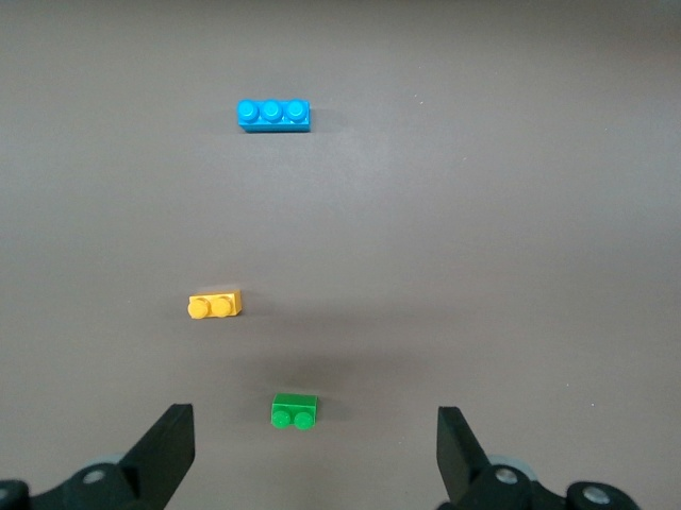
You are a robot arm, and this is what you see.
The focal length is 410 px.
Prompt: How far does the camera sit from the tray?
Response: I don't see the tray anywhere in the frame.

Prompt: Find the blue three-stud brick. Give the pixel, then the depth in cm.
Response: <275, 114>, 54.3 cm

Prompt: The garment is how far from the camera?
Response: I can't tell, because I don't see any garment.

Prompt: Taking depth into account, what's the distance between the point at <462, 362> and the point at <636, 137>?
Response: 42.1 cm

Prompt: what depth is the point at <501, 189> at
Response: 60.3 cm

